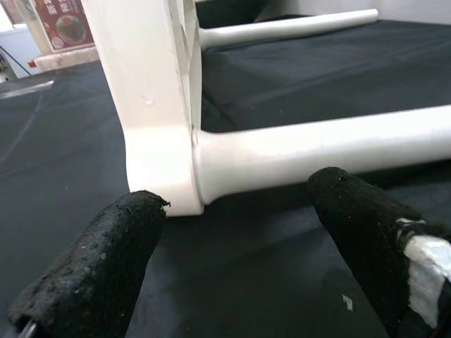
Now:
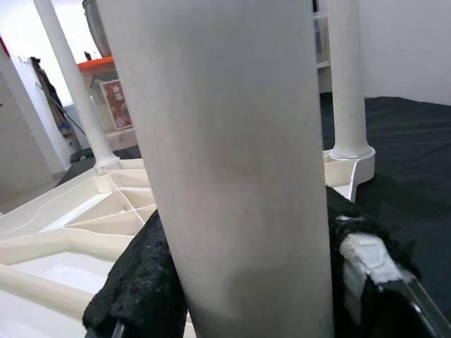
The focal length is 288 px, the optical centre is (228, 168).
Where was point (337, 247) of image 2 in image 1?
on the gripper
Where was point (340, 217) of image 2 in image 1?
on the gripper
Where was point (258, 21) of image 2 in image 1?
out of view
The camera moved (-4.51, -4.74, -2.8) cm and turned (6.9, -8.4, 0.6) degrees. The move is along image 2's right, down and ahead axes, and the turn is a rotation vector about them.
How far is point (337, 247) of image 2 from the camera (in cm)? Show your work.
In image 1: it moves with the camera, so can't triangulate
Depth ~ 6.1 cm
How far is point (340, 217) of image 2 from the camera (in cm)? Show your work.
In image 1: it moves with the camera, so can't triangulate
Depth ~ 6.4 cm
